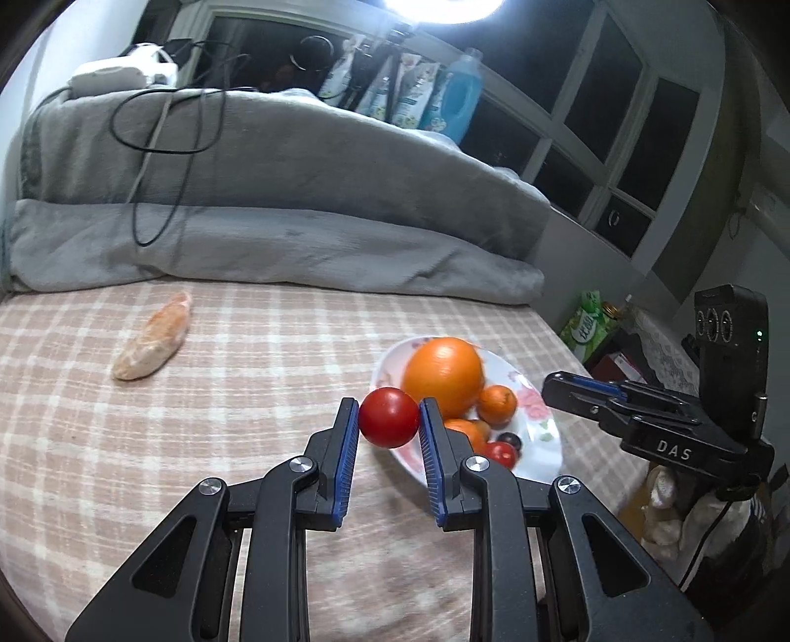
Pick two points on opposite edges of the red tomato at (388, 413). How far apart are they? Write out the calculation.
Real size ≈ 2.4 cm
Endpoints: (388, 386), (388, 448)
Size in pixels = 448 − 386 = 62 px
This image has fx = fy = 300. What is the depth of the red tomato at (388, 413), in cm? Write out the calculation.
Distance = focal length × real size / size in pixels = 300 × 2.4 / 62 = 11.6 cm
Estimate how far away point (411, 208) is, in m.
0.382
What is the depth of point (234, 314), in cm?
26.3
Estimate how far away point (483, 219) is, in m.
0.433
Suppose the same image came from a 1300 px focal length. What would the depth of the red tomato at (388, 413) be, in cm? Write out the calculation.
Distance = focal length × real size / size in pixels = 1300 × 2.4 / 62 = 50.3 cm
